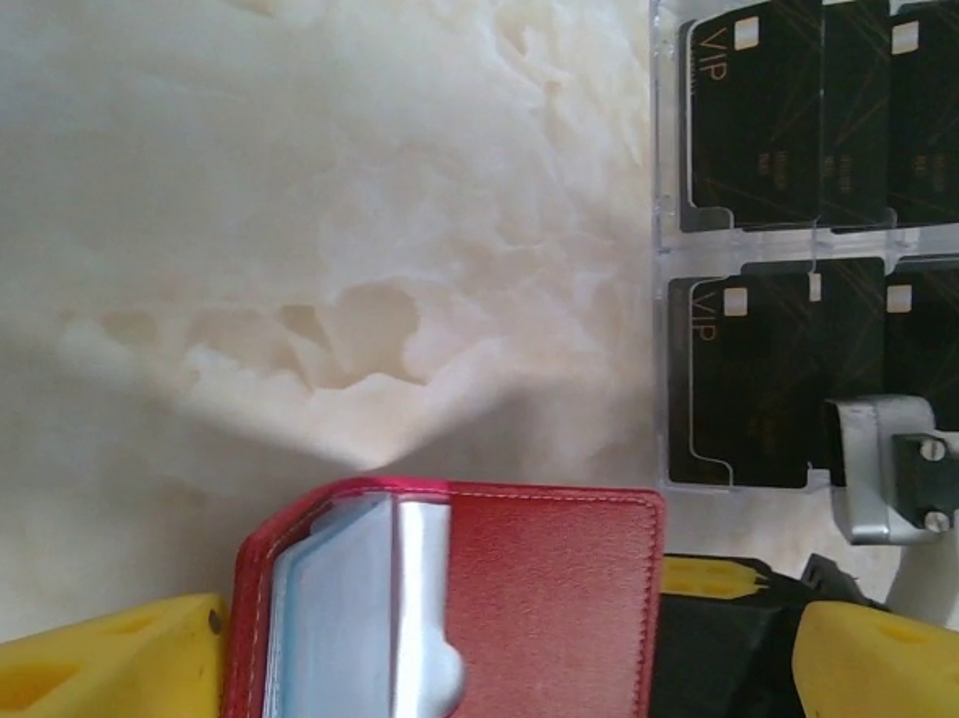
Q: Does the credit cards at (766, 114) appear on the left or right relative to the tool tip?
A: right
Q: distance from fingertips to the card holder at (546, 604), in mm? Just the number.
A: 69
Q: How far up or down in the gripper frame must the TCP shift to be aligned with the credit cards at (766, 114), in mm? Just the number. Use signs: + is up.
A: 62
